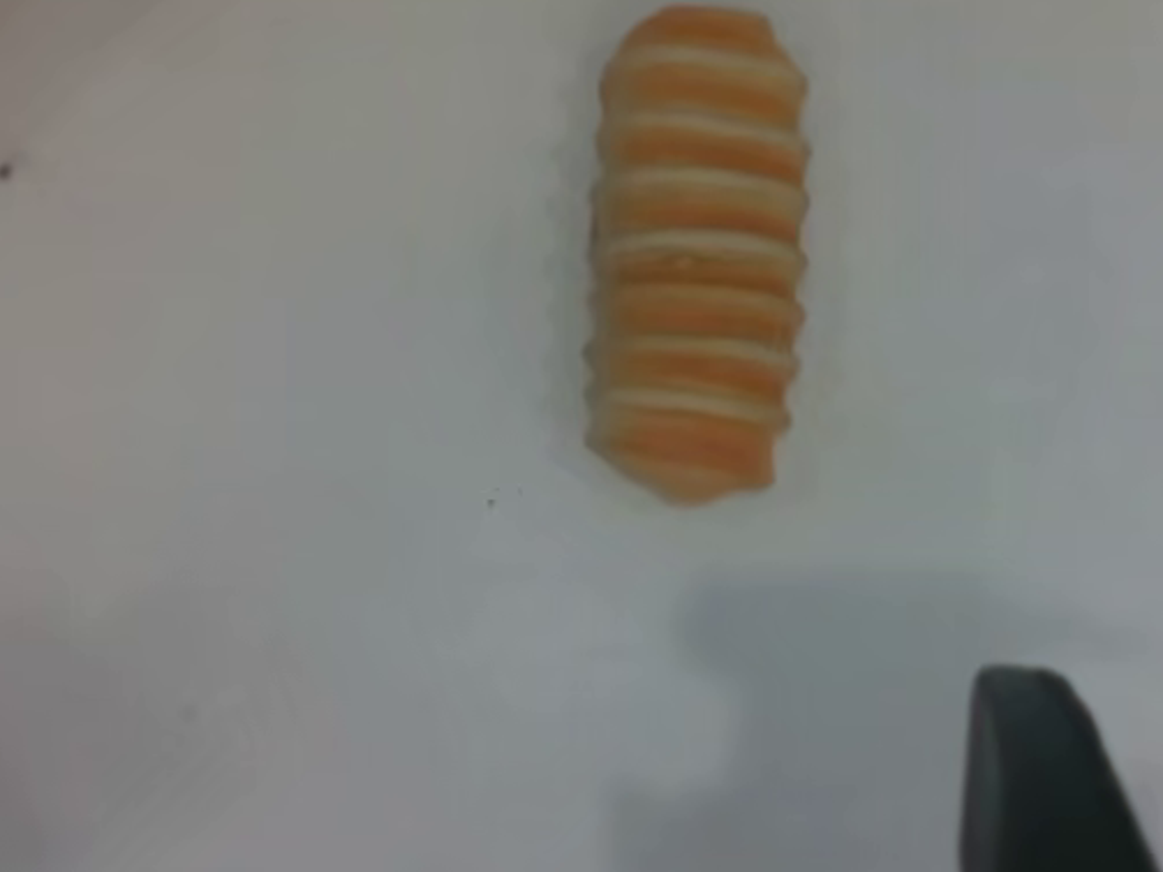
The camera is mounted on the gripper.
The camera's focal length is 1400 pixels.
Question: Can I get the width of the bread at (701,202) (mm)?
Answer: To fit around the bread at (701,202), the fingers should spread 61 mm.

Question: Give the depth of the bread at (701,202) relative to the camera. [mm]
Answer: Looking through the camera, the bread at (701,202) is about 397 mm away.

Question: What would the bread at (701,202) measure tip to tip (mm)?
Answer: Judging from the image, the bread at (701,202) is about 146 mm long.

